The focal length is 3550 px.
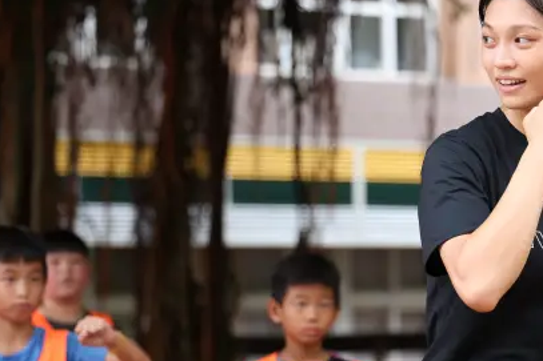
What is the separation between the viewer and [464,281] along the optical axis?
203 inches

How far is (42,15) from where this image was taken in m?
16.0

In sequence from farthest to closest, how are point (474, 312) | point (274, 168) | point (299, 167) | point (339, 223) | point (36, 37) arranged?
point (339, 223), point (274, 168), point (299, 167), point (36, 37), point (474, 312)

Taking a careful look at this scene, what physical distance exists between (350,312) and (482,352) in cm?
4116

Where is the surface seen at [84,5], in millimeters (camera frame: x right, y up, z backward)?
(-888, 831, -16882)

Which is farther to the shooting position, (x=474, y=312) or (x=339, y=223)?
(x=339, y=223)

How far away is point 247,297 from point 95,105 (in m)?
26.2

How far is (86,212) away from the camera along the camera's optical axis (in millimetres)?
18632

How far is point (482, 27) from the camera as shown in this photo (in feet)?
18.5

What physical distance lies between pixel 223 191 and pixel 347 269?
27917mm

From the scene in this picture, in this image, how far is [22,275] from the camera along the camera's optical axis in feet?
30.8

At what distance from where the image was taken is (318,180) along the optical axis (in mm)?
19330

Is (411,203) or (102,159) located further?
(411,203)

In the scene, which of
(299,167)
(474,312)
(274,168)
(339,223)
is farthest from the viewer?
(339,223)

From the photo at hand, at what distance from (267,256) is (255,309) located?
0.69 meters

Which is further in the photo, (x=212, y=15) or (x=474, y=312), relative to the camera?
(x=212, y=15)

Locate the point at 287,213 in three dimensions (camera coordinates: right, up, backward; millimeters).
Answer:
(190, -396, -42113)

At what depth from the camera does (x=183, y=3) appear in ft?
58.0

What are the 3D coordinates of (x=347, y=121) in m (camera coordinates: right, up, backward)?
(0.93, 0.72, -43.20)

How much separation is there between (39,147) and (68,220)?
1.45ft

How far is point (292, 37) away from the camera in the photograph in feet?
61.4

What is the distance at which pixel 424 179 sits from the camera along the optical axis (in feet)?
18.3

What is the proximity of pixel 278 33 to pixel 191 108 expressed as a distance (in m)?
0.96
